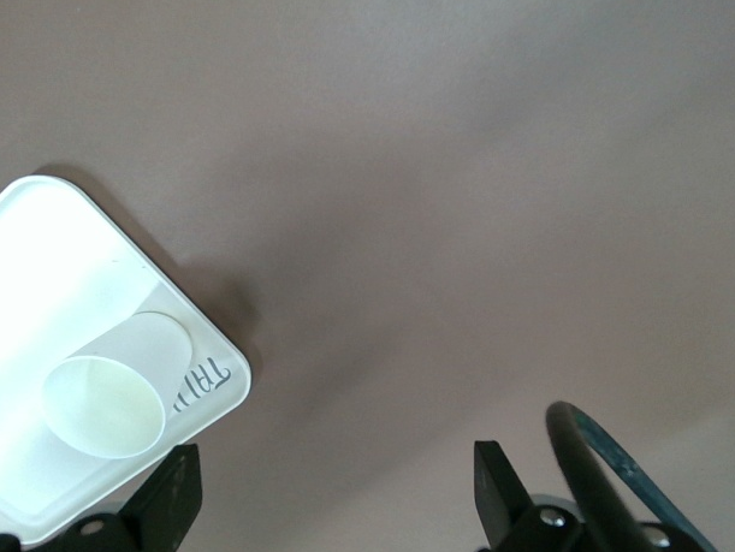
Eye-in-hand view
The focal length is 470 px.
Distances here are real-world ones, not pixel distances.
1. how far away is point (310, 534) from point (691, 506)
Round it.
35 centimetres
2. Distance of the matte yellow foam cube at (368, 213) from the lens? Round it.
No matte yellow foam cube in this image
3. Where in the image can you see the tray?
(29, 242)
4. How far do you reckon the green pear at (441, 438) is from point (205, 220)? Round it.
Green pear not visible
